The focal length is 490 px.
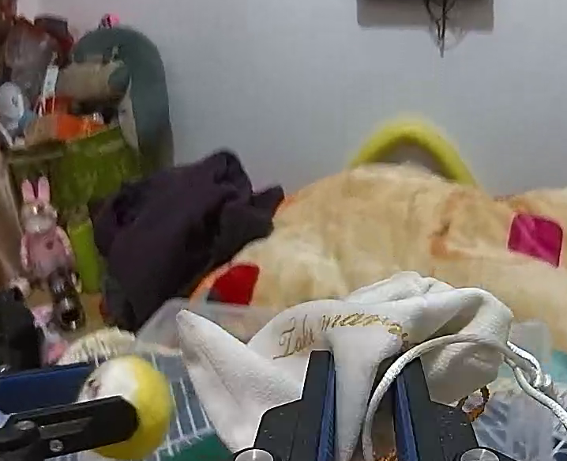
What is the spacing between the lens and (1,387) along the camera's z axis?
18.5 cm

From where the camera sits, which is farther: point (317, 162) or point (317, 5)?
point (317, 162)

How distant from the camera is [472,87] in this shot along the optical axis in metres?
1.356

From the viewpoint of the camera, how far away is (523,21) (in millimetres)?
1208

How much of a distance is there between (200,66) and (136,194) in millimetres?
895

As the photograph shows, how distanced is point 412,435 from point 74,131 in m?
1.675

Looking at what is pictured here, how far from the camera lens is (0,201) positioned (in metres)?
1.631

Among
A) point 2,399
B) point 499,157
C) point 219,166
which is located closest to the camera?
point 2,399

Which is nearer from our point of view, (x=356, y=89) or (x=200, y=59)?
(x=356, y=89)

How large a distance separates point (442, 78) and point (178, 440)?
134.9cm

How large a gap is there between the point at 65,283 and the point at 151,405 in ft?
3.091

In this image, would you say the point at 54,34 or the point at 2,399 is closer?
the point at 2,399

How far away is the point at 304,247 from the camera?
2.473 feet

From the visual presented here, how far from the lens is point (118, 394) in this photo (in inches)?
7.33

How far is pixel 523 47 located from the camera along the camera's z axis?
1.239m

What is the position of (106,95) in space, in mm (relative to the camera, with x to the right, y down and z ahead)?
(-659, -490, 1664)

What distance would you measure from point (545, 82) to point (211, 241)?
109.9cm

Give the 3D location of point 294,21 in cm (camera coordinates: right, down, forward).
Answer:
(1.8, -68.0, 150.0)

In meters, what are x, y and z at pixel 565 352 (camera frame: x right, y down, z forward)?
(0.317, 0.138, 0.477)

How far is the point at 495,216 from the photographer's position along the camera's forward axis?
0.700 m

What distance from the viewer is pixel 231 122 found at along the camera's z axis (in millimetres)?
1747

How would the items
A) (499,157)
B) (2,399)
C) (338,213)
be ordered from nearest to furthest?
1. (2,399)
2. (338,213)
3. (499,157)
